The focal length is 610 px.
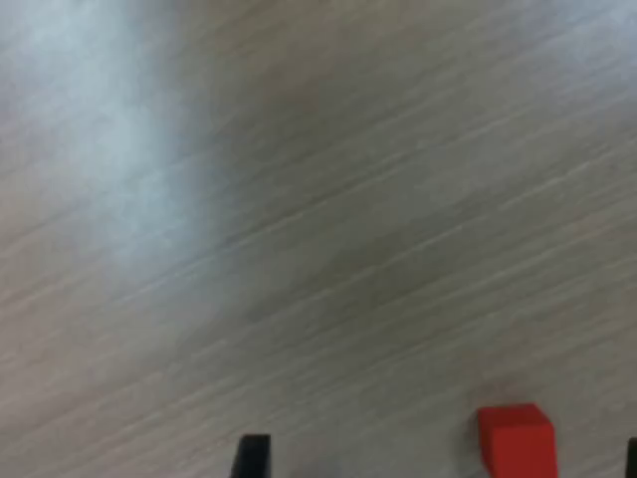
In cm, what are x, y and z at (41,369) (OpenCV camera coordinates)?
(-12.8, 6.0, 28.4)

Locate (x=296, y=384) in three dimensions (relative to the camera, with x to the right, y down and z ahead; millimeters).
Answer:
(-10, 66, 279)

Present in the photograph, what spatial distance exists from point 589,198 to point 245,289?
0.158 metres

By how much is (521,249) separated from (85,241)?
0.645ft

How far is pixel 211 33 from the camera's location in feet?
0.891

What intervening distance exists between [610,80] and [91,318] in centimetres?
25.4

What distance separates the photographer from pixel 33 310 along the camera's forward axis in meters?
0.282

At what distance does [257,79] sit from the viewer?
27.2 cm

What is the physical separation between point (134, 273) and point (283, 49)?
0.121 m

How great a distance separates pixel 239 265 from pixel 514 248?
123 mm

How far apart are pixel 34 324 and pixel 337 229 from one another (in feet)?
0.480

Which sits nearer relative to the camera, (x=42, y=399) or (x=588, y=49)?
(x=588, y=49)

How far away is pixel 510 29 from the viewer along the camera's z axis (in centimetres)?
26.6

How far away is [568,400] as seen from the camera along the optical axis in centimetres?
27.5

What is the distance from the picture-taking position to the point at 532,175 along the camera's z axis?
0.269m

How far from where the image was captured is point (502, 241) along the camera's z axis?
271 mm

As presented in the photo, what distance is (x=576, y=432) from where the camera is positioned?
0.275 m

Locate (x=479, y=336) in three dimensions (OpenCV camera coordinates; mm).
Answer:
(73, 43, 274)

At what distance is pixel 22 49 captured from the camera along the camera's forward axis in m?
0.276
